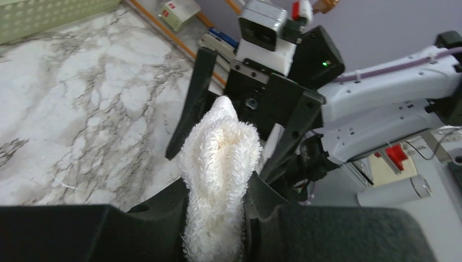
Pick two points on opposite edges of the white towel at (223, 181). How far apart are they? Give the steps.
True size ≈ 2.9 cm
Edges: (182, 174), (247, 186)
Size in the image = √((247 - 182)² + (186 - 174)²) = 66 px
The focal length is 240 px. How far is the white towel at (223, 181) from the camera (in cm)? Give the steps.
Depth = focal length × true size / size in the image = 240 × 2.9 / 66 = 10.5 cm
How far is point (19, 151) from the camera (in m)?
0.28
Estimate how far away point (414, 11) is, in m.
0.57
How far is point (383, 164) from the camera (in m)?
1.35
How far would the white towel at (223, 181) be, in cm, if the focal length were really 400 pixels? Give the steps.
Depth = focal length × true size / size in the image = 400 × 2.9 / 66 = 17.6 cm
